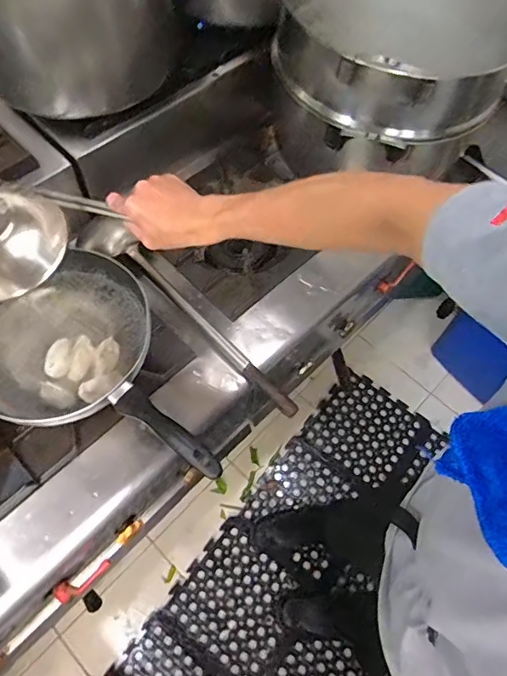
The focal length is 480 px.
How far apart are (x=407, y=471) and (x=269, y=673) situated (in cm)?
65.7

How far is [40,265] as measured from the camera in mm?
669

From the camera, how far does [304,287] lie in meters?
0.869

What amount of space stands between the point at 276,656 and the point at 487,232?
1253mm

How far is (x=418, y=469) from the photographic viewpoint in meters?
1.429

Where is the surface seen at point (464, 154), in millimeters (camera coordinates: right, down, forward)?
(479, -417, 1086)

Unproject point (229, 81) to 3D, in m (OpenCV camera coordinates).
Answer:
(-0.046, -0.485, 0.903)

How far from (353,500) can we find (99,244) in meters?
1.003

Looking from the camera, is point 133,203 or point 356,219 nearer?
point 356,219

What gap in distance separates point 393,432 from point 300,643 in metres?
0.633

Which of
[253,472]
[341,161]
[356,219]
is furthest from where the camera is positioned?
[253,472]

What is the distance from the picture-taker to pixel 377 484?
54.71 inches

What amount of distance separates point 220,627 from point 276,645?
148 mm

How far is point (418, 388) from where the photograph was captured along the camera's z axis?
1.555 metres

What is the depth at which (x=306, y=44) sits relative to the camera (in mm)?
690

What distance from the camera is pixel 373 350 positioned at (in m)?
1.593

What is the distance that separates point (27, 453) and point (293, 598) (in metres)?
0.889

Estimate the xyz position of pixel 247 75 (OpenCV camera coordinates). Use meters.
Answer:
(-0.012, -0.491, 0.893)

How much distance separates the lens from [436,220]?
35.5cm

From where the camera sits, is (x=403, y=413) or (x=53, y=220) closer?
(x=53, y=220)

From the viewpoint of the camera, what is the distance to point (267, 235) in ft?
1.594

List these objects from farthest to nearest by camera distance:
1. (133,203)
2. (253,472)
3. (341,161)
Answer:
(253,472) > (341,161) > (133,203)

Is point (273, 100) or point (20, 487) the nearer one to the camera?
point (20, 487)
